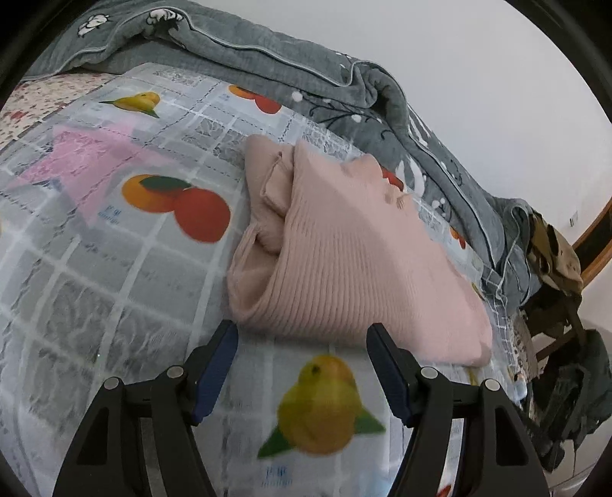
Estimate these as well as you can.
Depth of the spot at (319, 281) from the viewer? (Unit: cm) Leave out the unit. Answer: 12.9
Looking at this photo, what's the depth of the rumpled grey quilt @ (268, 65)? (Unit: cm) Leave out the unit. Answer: 27.4
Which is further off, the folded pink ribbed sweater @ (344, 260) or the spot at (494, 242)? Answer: spot at (494, 242)
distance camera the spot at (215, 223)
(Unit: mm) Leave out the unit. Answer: 149
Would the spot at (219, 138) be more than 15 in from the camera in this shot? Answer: No
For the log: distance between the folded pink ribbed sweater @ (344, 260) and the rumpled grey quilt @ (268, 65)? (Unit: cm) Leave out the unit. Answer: 35.1
